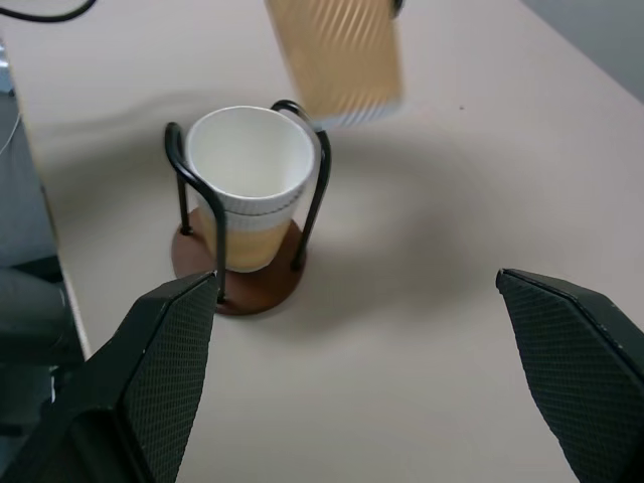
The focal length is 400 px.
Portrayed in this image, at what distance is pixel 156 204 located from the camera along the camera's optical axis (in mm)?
325

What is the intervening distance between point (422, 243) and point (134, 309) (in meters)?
0.319

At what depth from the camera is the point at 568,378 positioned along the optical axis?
7.5cm

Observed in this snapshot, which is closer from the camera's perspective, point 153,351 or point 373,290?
point 153,351

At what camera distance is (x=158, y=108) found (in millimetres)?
381

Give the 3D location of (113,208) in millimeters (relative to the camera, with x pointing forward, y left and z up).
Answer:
(314, 162, 26)

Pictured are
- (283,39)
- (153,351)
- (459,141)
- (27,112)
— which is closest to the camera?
(153,351)

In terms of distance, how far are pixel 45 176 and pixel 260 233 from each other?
0.201m

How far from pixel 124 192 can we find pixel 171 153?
6.06 inches

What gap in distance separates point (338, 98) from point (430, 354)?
8.15 inches

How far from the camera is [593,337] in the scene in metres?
0.068

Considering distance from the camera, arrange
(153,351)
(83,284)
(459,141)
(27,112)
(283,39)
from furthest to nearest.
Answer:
(459,141), (27,112), (83,284), (283,39), (153,351)

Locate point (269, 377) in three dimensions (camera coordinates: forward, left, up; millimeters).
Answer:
(272, 32, -94)

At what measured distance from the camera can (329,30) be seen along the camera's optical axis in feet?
0.618

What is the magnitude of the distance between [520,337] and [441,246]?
0.284 meters

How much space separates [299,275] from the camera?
0.309 m

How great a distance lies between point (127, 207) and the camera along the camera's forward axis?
1.042ft

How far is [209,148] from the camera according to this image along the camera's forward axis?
0.235 metres

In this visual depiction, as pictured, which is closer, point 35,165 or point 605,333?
point 605,333

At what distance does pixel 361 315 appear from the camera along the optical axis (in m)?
0.312

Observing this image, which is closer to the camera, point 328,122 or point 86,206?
point 328,122

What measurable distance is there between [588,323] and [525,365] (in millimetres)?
25

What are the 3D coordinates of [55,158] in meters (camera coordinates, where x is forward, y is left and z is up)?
(0.327, 0.217, 0.069)
